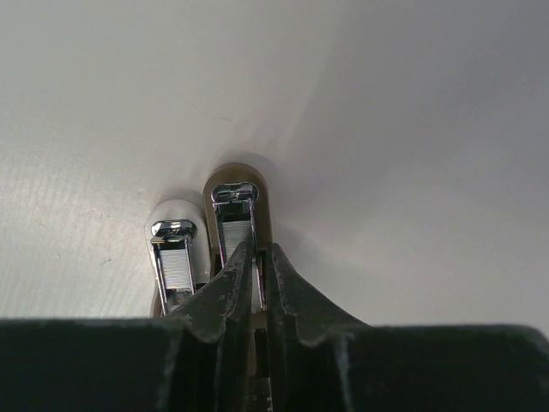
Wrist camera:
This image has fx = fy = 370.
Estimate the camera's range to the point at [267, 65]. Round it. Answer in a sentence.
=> The photo places the point at [267, 65] at a depth of 0.14 m.
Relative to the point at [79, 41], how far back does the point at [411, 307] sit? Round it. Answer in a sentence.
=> Compared with the point at [79, 41], the point at [411, 307] is farther from the lens by 0.05 m.
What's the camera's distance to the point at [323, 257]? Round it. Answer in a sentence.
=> In this image, the depth of the point at [323, 257] is roughly 0.17 m.
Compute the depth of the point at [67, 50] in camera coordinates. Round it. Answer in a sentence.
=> The z-distance from the camera to the point at [67, 50] is 0.14 m.
